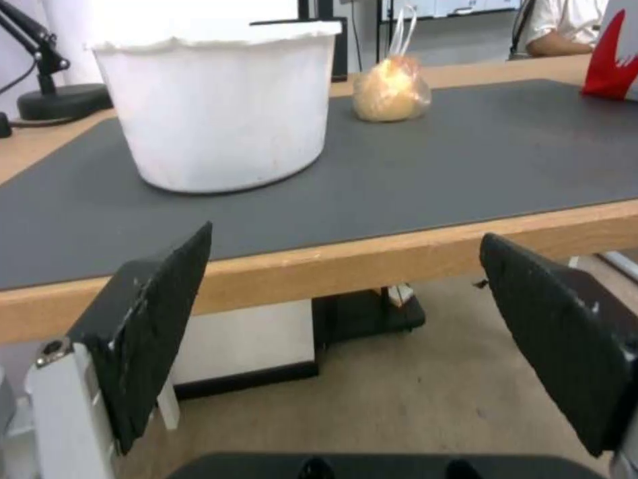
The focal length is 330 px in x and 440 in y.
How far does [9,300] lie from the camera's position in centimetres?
21.9

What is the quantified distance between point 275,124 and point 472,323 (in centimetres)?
127.3

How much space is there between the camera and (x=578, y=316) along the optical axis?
79 millimetres

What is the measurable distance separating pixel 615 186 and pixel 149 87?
0.391 m

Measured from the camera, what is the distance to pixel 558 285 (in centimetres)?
8.5

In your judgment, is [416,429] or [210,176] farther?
[416,429]

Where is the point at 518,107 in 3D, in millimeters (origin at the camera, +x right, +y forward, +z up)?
(290, 470, 144)

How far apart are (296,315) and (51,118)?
75.0 centimetres

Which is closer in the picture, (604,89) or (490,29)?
(604,89)

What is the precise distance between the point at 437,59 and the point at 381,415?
268.1 centimetres

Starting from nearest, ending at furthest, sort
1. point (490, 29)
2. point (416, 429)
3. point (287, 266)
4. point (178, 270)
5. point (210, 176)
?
point (178, 270), point (287, 266), point (210, 176), point (416, 429), point (490, 29)

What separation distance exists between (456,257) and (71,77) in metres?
0.886

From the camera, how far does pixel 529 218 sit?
255 millimetres

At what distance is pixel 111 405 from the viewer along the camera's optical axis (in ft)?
0.257

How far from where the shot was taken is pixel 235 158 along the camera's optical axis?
0.284 m

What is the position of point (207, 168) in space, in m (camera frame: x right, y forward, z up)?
(-0.096, 0.282, 0.046)

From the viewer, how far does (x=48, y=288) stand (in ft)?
0.729

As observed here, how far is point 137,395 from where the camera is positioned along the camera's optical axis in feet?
0.277

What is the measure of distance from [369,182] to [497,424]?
988mm

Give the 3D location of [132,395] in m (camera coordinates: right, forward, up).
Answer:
(-0.047, 0.082, -0.030)

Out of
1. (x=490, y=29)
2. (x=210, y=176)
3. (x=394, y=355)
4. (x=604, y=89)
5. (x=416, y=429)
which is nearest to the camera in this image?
(x=210, y=176)

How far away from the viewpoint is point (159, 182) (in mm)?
292
